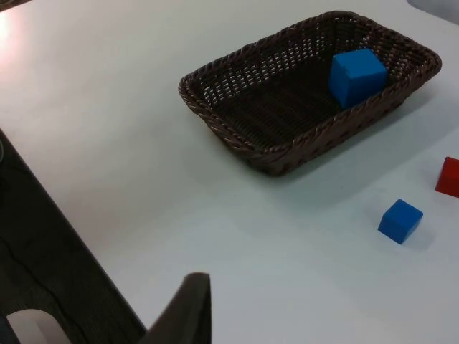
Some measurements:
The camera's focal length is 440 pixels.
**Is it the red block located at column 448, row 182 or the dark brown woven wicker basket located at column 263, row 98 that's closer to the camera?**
red block

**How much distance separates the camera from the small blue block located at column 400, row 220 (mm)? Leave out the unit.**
432

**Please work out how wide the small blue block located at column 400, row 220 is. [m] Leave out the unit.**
0.031

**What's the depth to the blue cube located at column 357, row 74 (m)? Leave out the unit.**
0.530

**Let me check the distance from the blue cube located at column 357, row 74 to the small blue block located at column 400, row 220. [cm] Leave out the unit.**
19.5

